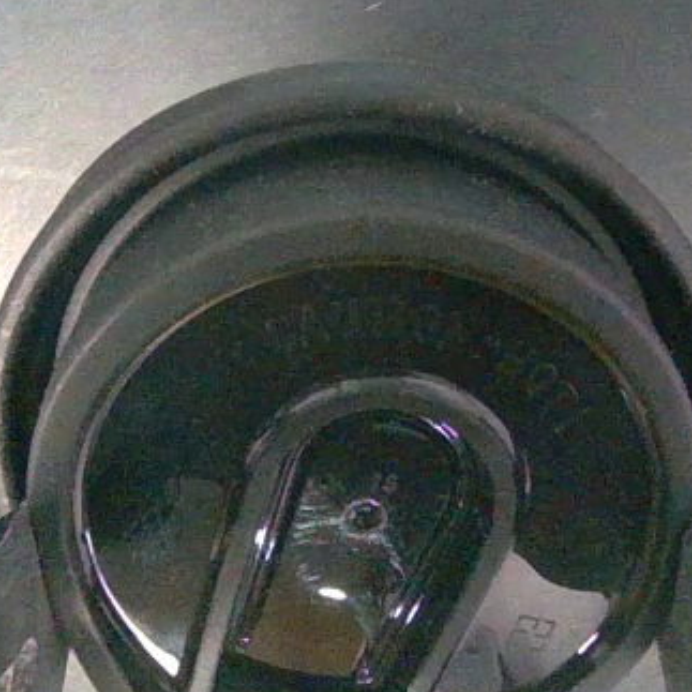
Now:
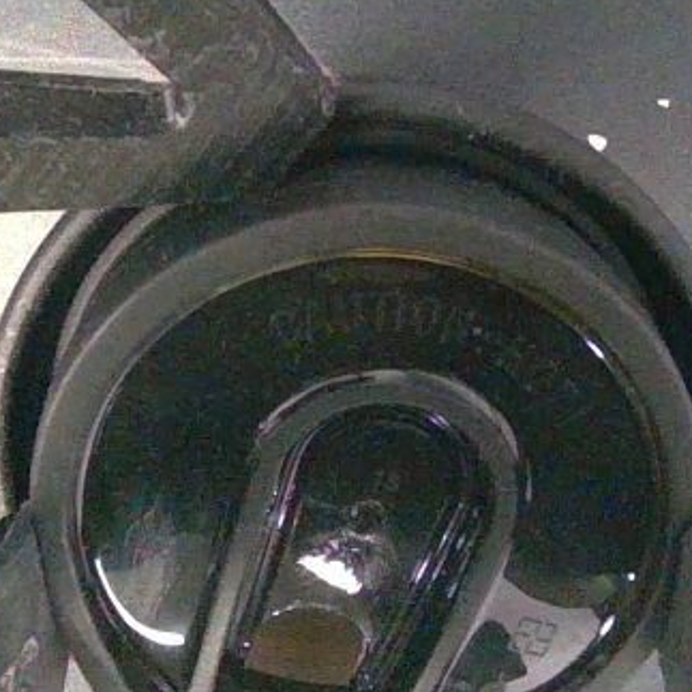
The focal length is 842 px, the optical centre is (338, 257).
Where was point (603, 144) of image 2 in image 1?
hidden
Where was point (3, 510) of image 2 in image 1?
on the gripper
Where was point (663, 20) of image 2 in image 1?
[443, 23]
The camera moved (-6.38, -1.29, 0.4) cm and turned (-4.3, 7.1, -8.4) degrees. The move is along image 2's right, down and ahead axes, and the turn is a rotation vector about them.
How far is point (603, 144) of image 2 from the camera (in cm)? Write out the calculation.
In image 1: hidden, so can't triangulate
Estimated depth ≈ 19.6 cm
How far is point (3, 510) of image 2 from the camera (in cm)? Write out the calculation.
In image 1: it moves with the camera, so can't triangulate
Estimated depth ≈ 9.5 cm
